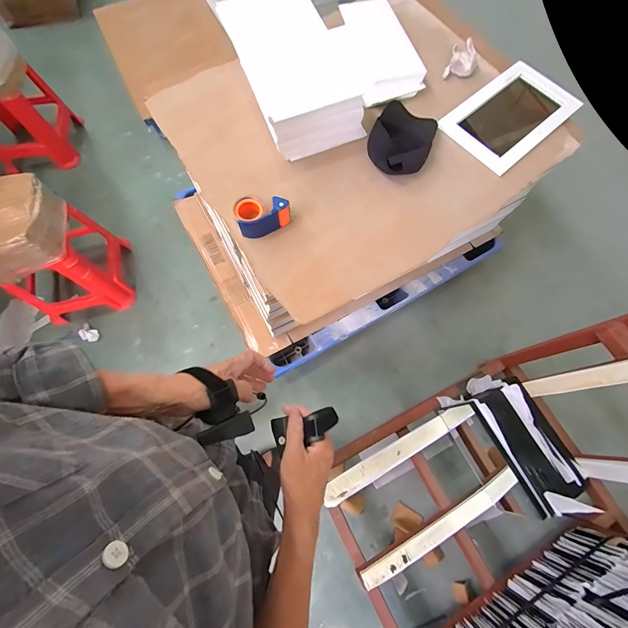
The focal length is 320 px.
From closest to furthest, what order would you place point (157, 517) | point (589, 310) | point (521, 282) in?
point (157, 517), point (589, 310), point (521, 282)

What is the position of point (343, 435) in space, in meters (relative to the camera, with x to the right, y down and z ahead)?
(0.124, 0.504, 1.318)

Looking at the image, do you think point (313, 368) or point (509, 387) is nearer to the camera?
point (509, 387)

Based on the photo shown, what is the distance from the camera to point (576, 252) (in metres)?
1.410

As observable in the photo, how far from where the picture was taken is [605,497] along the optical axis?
1.222 metres

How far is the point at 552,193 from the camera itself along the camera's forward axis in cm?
144.7

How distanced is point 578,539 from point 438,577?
1.678 feet

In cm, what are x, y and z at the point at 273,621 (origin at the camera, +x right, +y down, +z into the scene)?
(-4.1, 31.4, 32.6)

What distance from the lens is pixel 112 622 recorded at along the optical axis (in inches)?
6.72

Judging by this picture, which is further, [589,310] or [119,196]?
[119,196]

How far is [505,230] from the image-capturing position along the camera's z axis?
159.4 cm

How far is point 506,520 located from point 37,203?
2.108 metres

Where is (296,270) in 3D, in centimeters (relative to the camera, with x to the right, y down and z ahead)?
(-4.5, -11.6, 84.3)

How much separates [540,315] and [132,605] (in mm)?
1755

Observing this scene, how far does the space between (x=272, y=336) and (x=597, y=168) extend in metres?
1.508

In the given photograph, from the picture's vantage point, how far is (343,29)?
1064mm

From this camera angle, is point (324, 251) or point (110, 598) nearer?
point (110, 598)

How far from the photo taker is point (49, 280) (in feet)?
4.849

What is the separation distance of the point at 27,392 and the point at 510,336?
1770mm

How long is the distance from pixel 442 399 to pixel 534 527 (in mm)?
651

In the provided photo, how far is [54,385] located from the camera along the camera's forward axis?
1.038ft

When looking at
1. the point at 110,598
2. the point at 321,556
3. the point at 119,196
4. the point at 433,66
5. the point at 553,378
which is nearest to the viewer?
the point at 110,598

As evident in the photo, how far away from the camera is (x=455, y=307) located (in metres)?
1.765
